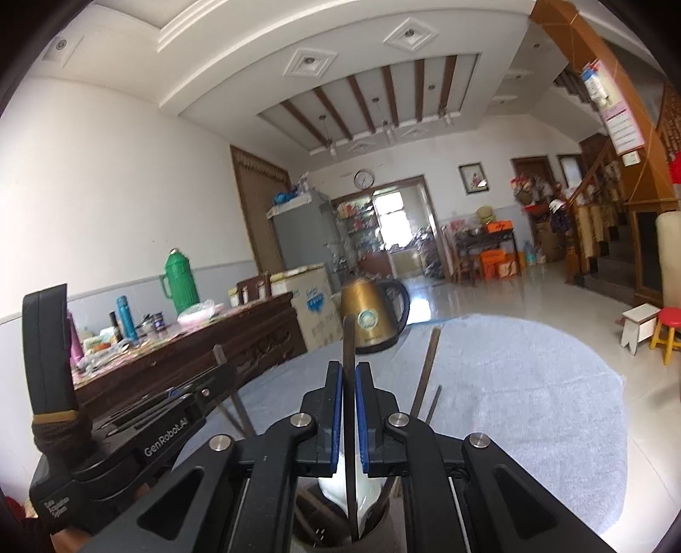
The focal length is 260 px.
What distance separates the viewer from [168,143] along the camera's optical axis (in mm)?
1574

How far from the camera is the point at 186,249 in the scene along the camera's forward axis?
5.744 ft

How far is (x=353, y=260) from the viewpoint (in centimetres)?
423.7

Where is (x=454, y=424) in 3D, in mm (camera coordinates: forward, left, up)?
(328, -161, -183)

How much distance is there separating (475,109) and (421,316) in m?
3.444

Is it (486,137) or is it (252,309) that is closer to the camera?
(252,309)

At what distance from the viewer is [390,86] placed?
2307mm

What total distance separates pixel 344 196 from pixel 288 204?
1.886 m

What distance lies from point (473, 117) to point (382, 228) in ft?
9.052

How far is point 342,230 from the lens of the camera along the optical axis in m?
4.218

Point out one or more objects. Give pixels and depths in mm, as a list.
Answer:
- utensil holder (340,523): 151 mm

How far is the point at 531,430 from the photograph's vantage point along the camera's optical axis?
0.809 ft

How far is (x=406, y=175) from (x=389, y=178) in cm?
31.6

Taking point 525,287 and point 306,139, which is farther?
point 306,139

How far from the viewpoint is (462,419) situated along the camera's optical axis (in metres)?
0.332

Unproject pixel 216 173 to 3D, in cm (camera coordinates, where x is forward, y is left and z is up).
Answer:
(222.8, 131.5, 130.2)

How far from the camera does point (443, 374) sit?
0.483 metres

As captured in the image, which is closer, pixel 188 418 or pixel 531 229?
pixel 188 418
